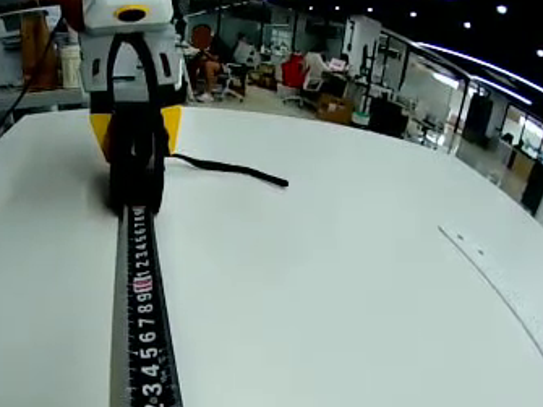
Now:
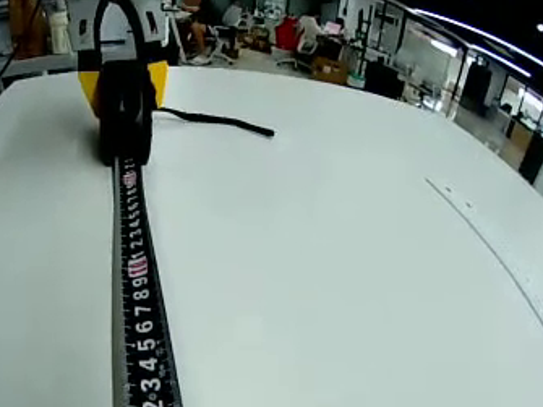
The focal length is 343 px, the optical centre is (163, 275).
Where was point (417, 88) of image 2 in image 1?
[420, 123]
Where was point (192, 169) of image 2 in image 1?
[202, 218]
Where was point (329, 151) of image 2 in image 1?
[339, 197]
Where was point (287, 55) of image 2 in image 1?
[293, 93]
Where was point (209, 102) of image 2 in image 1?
[221, 149]
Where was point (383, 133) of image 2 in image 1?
[390, 176]
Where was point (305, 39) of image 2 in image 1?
[311, 76]
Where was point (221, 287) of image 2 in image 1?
[232, 346]
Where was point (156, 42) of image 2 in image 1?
[169, 86]
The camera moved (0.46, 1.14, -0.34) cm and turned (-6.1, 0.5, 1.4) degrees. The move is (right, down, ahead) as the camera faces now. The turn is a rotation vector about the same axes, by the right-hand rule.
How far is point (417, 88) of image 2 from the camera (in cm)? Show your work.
Same point in image 1: (420, 123)
Lens distortion: too large to triangulate
Depth ≈ 365.5 cm
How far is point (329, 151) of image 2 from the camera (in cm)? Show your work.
Same point in image 1: (339, 197)
Lens distortion: too large to triangulate
Depth ≈ 33.6 cm
